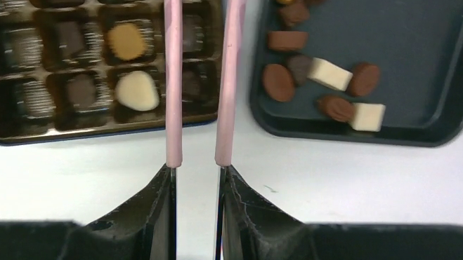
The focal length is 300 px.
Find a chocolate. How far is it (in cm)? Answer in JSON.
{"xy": [278, 81], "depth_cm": 27.4}
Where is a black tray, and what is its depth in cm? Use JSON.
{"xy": [408, 19], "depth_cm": 29.8}
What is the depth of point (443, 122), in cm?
32.3
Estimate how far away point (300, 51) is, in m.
0.29
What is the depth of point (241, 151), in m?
0.30
